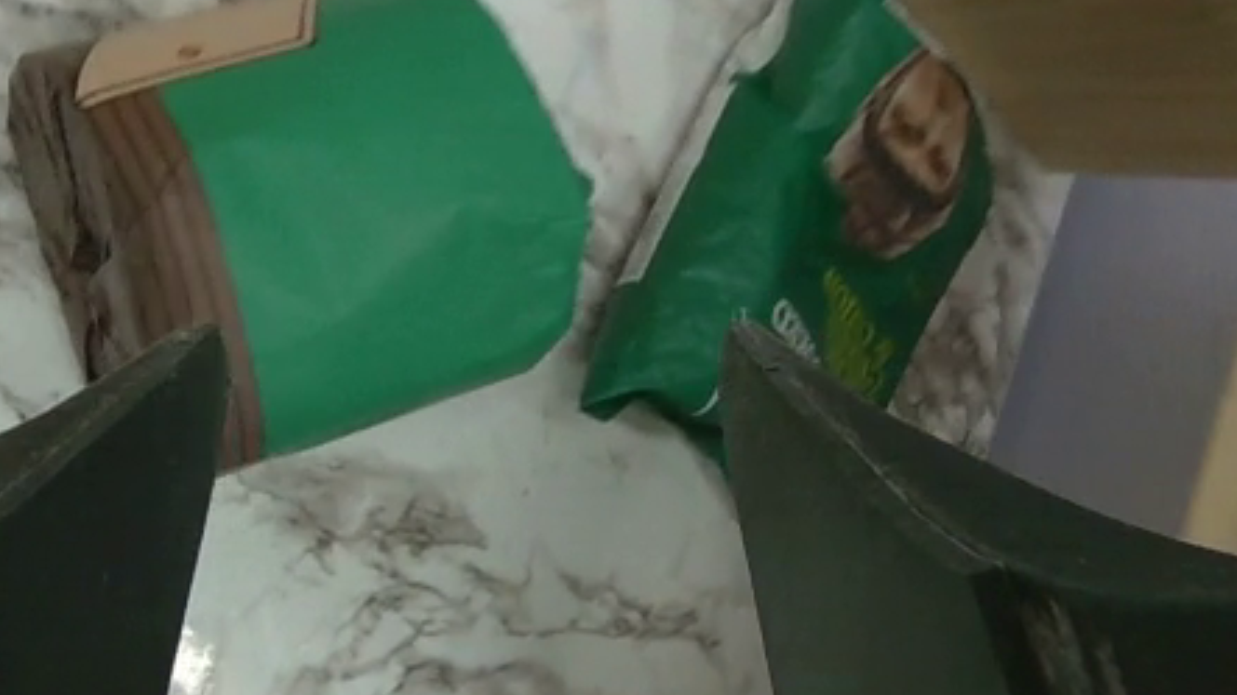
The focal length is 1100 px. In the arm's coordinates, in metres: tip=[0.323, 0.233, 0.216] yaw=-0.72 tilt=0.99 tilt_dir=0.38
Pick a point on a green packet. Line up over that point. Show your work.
Green packet: pixel (819, 213)
Spot straight below the gripper: (209, 295)
Offset right in the picture ≈ 0.262 m
Offset up in the picture ≈ 0.010 m
Picture right, in the arm's axes = (cos(yaw), sin(yaw)) = (cos(-0.72), sin(-0.72)) = (0.752, -0.659)
Picture up, in the arm's axes = (-sin(yaw), cos(yaw)) = (0.659, 0.752)
Move = offset right * picture right + offset up * picture up = 0.262 * (0.752, -0.659) + 0.010 * (0.659, 0.752) = (0.204, -0.165) m
New position = tip + move = (0.323, 0.233) + (0.204, -0.165) = (0.527, 0.068) m
Distance to move = sqrt(0.204^2 + (-0.165)^2) = 0.262 m
Already lined up (within 0.02 m)? 0.262 >= 0.02, so no
